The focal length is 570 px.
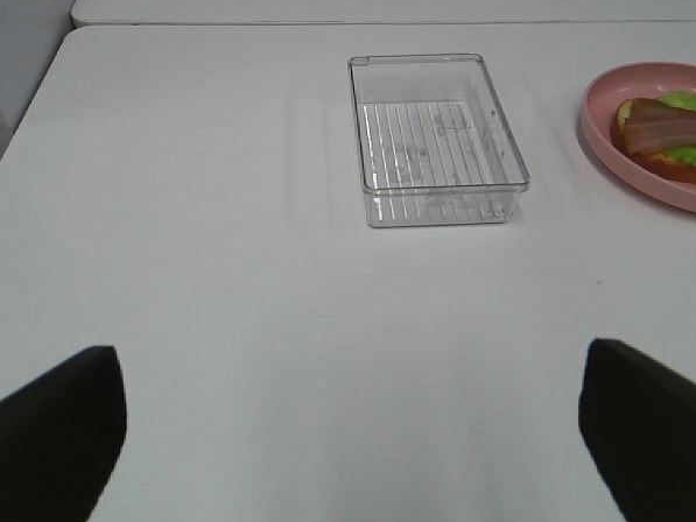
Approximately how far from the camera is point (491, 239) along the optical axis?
0.475 metres

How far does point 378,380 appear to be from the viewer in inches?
15.47

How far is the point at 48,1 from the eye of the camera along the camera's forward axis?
0.626 m

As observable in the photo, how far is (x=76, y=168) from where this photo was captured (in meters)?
0.518

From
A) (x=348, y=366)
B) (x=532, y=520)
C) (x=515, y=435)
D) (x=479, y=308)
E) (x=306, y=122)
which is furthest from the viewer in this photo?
(x=306, y=122)

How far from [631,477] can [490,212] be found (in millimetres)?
388

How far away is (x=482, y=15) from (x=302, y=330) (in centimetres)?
49.6

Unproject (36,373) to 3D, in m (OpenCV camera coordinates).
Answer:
(-0.207, 0.074, 0.392)

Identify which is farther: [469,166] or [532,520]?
[469,166]

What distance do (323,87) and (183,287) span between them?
27.9 cm

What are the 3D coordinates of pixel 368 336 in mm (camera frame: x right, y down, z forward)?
(15, 54, 415)

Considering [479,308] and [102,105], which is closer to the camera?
[479,308]

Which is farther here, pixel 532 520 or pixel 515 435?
pixel 515 435

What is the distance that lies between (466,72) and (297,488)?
1.366 ft

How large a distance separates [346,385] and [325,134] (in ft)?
0.870

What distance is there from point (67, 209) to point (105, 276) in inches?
3.44

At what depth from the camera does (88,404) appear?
10.6 centimetres

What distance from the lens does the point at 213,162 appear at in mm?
527

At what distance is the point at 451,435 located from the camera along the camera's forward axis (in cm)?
37.0

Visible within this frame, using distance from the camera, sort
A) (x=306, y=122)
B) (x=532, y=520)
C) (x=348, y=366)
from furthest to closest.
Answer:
(x=306, y=122) > (x=348, y=366) > (x=532, y=520)

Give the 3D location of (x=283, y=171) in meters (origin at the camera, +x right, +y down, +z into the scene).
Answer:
(-0.059, -0.081, 0.521)

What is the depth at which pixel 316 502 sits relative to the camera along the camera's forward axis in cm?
34.3

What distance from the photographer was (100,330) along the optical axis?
0.414 meters
